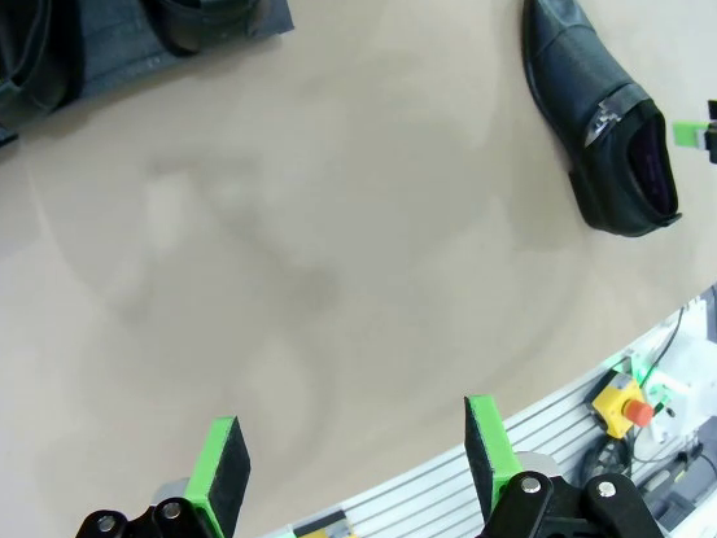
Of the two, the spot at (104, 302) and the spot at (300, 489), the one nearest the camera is the spot at (104, 302).
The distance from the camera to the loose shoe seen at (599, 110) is 0.36 m.
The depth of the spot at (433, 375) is 0.42 m.
